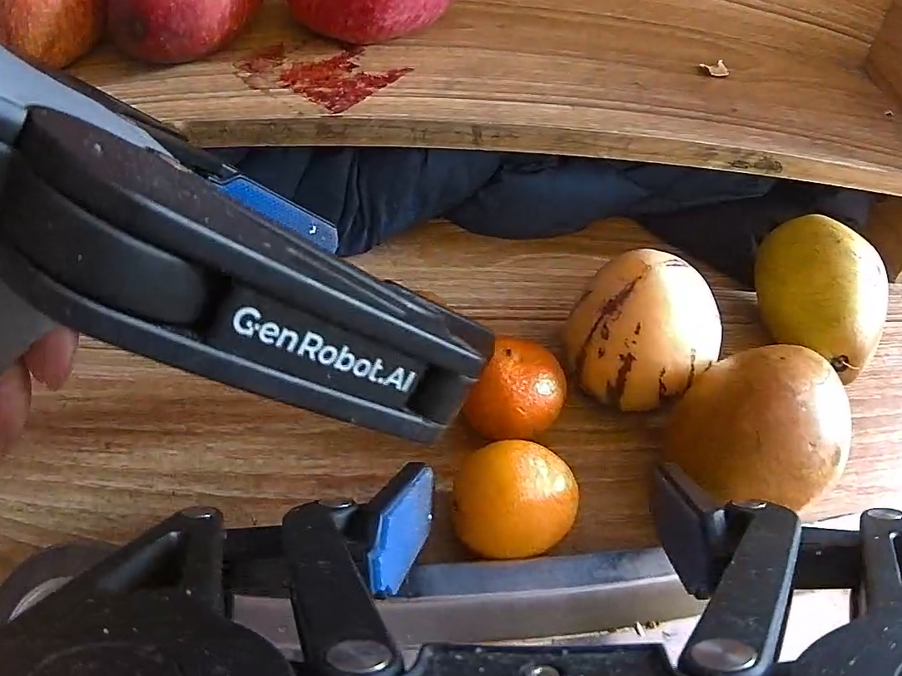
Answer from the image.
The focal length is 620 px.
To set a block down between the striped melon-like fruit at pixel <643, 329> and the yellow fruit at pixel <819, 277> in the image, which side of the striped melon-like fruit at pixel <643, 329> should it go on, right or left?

Right.

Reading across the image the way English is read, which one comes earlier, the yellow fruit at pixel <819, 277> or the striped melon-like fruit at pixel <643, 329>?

The striped melon-like fruit.

